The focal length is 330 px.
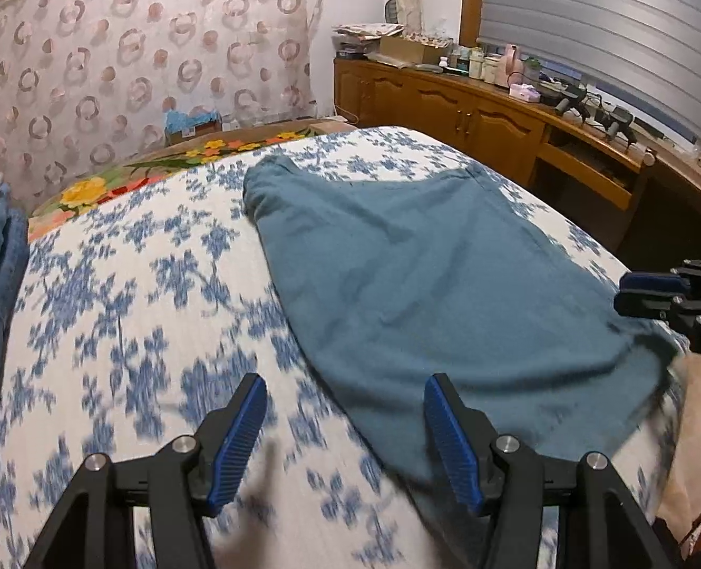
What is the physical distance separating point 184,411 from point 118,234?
0.653 ft

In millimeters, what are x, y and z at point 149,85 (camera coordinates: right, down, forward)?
(-1146, -1165, 1332)

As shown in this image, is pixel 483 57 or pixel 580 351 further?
pixel 483 57

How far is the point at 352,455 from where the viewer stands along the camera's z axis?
0.13 metres

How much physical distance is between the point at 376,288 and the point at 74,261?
266 mm

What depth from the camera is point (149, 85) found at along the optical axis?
133.5 centimetres

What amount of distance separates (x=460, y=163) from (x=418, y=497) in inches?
14.23

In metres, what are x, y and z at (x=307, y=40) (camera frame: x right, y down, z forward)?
(-0.268, -1.551, 1.615)

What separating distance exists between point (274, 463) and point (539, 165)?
1.38 metres

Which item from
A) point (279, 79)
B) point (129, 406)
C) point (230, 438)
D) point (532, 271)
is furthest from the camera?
point (279, 79)

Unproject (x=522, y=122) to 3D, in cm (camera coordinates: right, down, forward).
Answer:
(68.1, -65.1, 104.1)

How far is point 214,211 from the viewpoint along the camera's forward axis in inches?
10.38

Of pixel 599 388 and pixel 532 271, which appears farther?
pixel 532 271

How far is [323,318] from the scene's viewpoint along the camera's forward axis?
0.566 feet

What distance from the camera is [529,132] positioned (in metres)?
1.03

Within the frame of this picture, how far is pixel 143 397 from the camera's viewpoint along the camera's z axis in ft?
0.46

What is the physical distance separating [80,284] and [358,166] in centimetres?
29.2

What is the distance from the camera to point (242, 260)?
8.61 inches

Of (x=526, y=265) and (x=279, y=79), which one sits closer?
(x=526, y=265)

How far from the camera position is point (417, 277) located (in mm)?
204

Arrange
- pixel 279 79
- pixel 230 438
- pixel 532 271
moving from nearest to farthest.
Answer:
pixel 230 438 < pixel 532 271 < pixel 279 79

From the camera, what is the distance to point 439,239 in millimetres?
235

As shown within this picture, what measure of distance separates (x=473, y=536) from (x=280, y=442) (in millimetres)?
96
